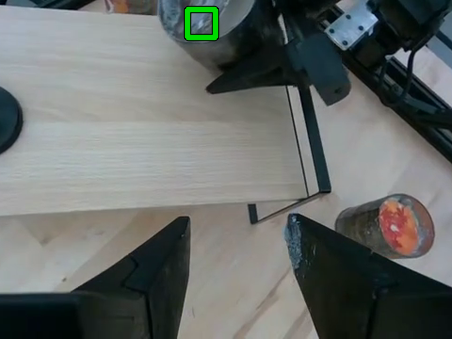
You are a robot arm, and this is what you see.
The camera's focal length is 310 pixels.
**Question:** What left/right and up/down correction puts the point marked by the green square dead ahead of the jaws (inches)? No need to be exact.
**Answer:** Just 1 inch left and 3 inches up.

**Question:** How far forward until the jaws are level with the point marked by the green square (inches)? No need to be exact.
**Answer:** About 6 inches along the axis.

